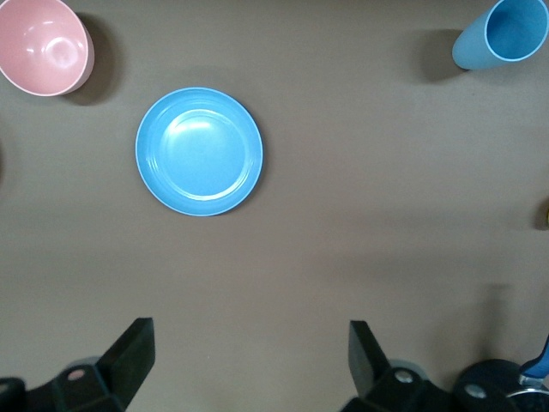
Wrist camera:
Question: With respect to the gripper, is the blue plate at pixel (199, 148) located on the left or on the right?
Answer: Relative to the end effector, the blue plate falls on the left.

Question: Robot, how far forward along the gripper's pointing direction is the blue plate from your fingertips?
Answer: Counting only the direction the gripper points, the blue plate is ahead of the jaw tips by 0.388 meters.

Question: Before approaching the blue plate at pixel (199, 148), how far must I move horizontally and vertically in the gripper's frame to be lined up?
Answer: The sideways and vertical offset from the gripper's axis to the blue plate at pixel (199, 148) is 0.110 meters left and 0.111 meters up.

